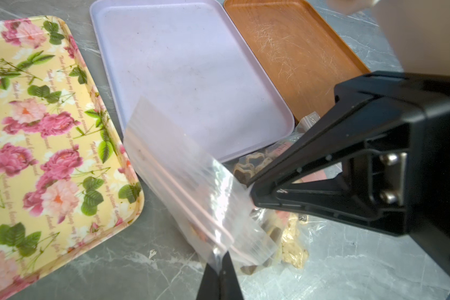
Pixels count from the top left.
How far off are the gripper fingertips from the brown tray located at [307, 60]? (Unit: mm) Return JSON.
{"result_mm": 367}
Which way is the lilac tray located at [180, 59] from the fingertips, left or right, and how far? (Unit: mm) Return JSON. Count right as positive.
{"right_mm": -61}
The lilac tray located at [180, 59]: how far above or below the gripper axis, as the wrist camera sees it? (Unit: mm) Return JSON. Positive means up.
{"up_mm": 90}
